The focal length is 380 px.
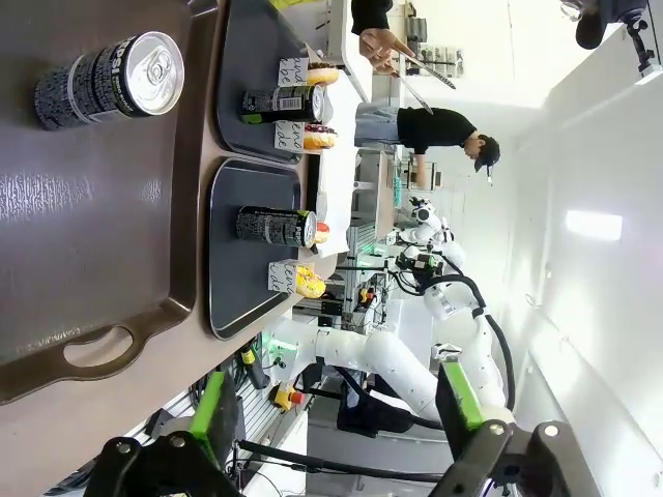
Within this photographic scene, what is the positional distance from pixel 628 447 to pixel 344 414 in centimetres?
276.8

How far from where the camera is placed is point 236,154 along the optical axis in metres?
0.525

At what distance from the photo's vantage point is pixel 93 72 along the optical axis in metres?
0.167

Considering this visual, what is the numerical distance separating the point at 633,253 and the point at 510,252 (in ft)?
8.824

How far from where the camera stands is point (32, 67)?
0.189 m

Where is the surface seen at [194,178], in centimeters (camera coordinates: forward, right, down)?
(39.0, -15.1, -8.3)

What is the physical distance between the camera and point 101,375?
26.0 centimetres

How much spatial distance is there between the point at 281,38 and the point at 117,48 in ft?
1.754

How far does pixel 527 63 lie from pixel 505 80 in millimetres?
378

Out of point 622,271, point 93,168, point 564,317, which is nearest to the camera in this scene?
point 93,168

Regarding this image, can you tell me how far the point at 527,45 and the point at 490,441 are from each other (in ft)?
16.265

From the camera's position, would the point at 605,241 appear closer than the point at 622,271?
No

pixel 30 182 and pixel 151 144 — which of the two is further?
pixel 151 144

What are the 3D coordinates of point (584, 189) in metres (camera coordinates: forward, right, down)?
(2.809, 2.272, -0.570)

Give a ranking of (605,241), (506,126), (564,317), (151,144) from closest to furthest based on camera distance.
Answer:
(151,144), (605,241), (564,317), (506,126)

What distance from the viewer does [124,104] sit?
0.174 meters

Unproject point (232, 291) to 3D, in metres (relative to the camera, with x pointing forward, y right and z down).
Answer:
(0.552, -0.149, 0.057)

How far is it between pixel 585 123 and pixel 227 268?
11.615 ft

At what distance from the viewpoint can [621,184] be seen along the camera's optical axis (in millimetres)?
2191

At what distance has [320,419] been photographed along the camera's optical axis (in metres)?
4.022

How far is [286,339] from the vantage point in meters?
1.101

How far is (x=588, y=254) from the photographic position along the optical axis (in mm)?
2703

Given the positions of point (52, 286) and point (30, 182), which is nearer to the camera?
point (30, 182)
